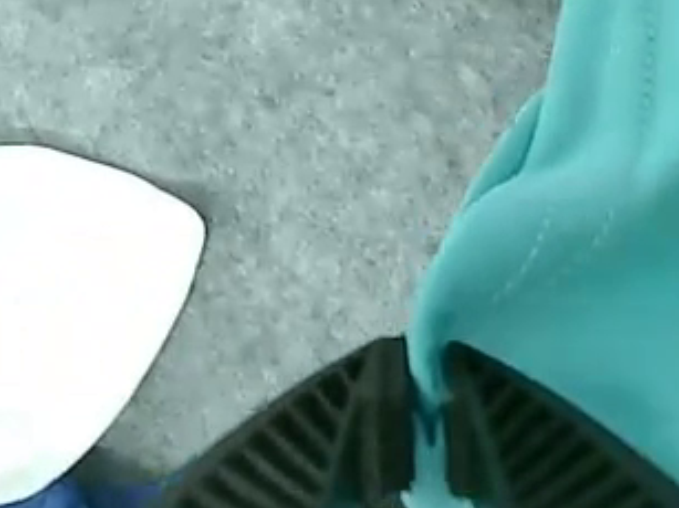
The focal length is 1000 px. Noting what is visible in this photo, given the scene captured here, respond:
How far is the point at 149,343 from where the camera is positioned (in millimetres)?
286

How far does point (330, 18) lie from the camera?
27.2 cm

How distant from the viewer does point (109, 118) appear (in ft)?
0.97

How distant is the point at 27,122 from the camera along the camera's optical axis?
30.6 centimetres

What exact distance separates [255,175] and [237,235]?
0.02 metres

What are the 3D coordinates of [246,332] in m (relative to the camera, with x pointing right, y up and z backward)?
(-0.026, -0.022, -0.288)

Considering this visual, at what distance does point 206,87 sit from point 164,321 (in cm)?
6.6

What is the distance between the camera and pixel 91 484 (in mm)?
308

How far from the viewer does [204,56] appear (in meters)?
0.28

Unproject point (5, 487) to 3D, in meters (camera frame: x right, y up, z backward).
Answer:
(-0.084, -0.059, -0.275)

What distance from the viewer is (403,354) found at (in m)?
0.13

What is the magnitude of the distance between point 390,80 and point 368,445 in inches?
6.51

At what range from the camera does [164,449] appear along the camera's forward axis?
30.0cm

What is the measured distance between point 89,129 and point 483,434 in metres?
0.21

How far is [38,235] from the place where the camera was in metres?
0.30

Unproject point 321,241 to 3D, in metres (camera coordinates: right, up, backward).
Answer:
(-0.005, 0.003, -0.278)
